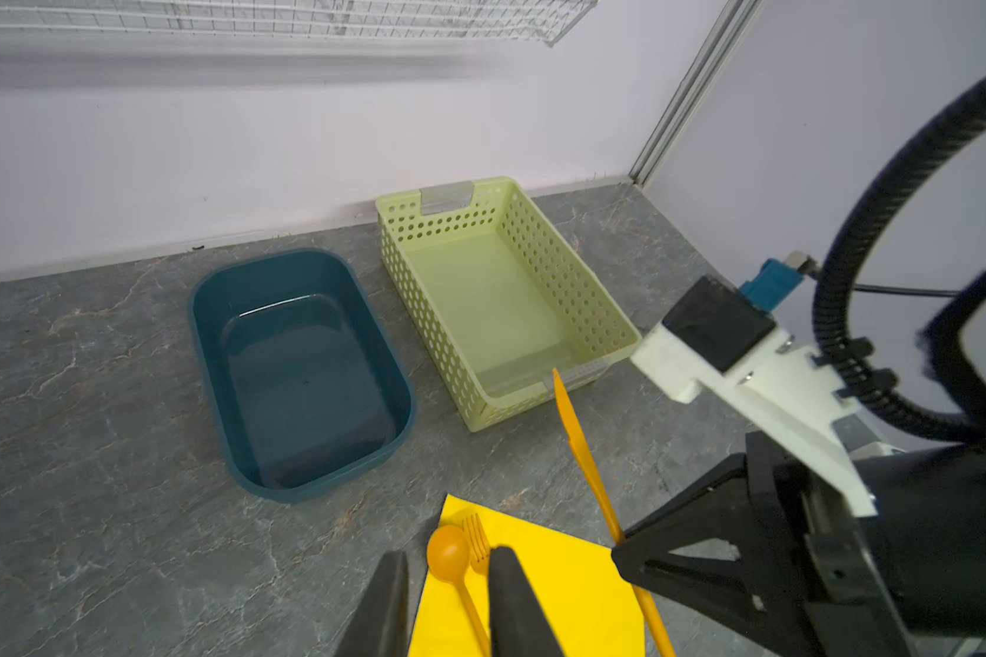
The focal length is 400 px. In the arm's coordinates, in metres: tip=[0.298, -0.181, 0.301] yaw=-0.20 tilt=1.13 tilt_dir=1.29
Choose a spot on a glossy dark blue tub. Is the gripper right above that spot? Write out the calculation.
Glossy dark blue tub: at (297, 379)
Spot straight below the gripper: (375, 647)
Gap right in the image ≈ -0.104 m
Gap up in the image ≈ 0.220 m
Image right, in the arm's axes = (cos(yaw), sin(yaw)) = (cos(-0.20), sin(-0.20)) = (0.980, -0.199)
Image up, in the arm's axes = (-sin(yaw), cos(yaw)) = (0.199, 0.980)
Move = gap right × image right + gap up × image up = -0.104 × (0.980, -0.199) + 0.220 × (0.199, 0.980) = (-0.058, 0.236) m
Target = tip + move = (0.298, -0.181) + (-0.058, 0.236) = (0.240, 0.055) m
Distance to move = √((-0.058)² + 0.236²) = 0.243 m
Lined up (within 0.02 m)? 0.243 ≥ 0.02, so no
